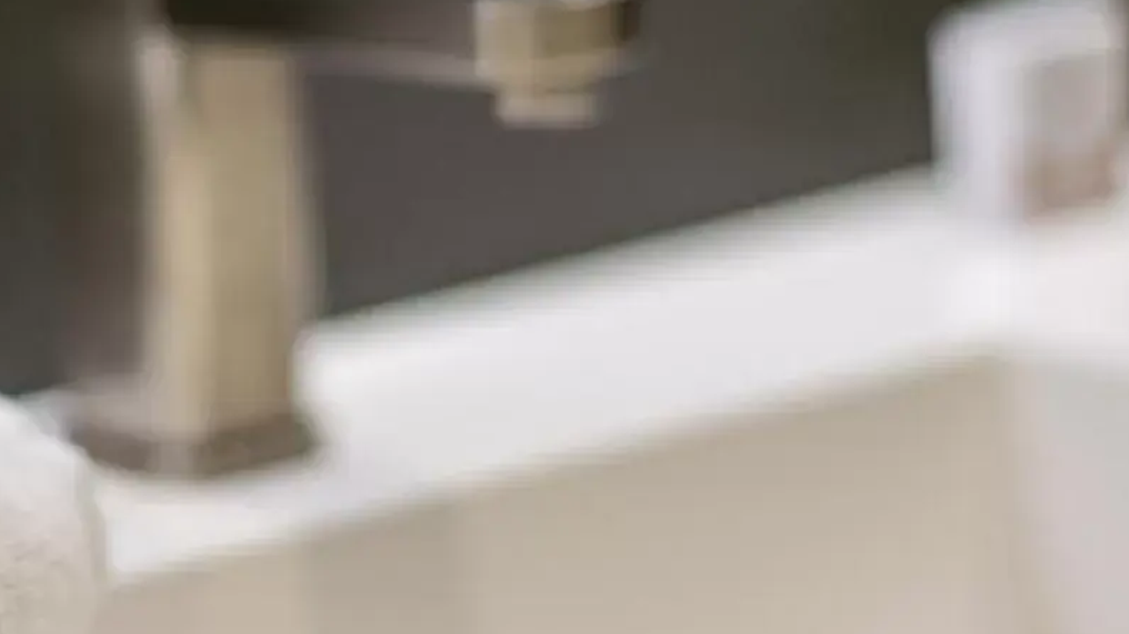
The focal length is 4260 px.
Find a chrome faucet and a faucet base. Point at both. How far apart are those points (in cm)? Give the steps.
Chrome faucet: pixel (238, 26), depth: about 90.7 cm
Faucet base: pixel (198, 450), depth: about 92.6 cm
Difference across the image: about 9.2 cm
Depth difference = 92.6 - 90.7 = 1.9 cm
Straight-line distance = sqrt(difference across the image^2 + depth difference^2) = sqrt(9.2^2 + 1.9^2) = 9.4 cm
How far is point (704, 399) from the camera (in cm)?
97.2
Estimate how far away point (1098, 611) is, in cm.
101.5
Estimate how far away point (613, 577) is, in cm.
95.0
